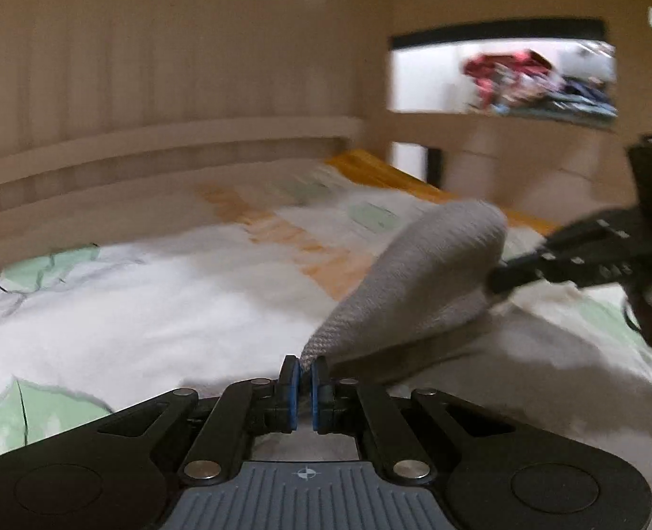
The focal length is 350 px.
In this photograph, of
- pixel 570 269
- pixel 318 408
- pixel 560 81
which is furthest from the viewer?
pixel 560 81

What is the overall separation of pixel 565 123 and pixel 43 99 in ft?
4.275

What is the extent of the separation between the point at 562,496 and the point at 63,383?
38.3 cm

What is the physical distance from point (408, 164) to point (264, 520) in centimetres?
112.8

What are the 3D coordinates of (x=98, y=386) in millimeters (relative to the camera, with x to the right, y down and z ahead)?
(-212, 112, 266)

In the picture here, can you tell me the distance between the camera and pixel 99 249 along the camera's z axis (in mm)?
540

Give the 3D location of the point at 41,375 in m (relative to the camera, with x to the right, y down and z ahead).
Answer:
(-0.299, 0.113, 0.269)

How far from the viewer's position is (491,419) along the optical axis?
0.248 feet

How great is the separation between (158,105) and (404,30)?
2.584 feet

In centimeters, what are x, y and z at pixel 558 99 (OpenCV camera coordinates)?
(83.9, -60.4, 96.1)

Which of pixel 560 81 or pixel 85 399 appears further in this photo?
pixel 560 81

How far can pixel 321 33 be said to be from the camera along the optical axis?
104.0cm

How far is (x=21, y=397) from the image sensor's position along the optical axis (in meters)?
0.236

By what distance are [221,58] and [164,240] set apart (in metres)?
0.656

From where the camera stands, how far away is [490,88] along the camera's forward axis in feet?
3.989

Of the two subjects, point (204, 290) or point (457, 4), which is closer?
point (204, 290)

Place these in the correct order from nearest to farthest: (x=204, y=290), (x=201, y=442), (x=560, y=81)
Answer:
(x=201, y=442), (x=204, y=290), (x=560, y=81)

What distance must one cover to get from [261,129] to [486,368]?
37.15 inches

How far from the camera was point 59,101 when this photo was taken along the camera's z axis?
0.673 meters

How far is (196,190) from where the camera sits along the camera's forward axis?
881mm

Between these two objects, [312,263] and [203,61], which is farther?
[203,61]

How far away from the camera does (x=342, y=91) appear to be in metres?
1.156

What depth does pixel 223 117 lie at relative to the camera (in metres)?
0.962
